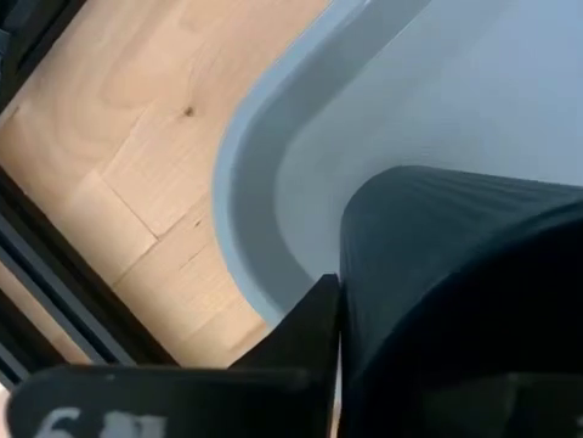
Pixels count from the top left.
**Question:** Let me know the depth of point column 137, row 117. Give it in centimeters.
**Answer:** 19

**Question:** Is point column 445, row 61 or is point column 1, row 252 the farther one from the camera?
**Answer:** point column 1, row 252

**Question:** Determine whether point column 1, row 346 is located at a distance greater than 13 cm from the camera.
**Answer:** yes

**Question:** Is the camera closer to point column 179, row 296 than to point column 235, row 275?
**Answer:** no

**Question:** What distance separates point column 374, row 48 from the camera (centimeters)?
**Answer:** 15

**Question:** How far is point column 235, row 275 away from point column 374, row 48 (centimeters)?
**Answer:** 11

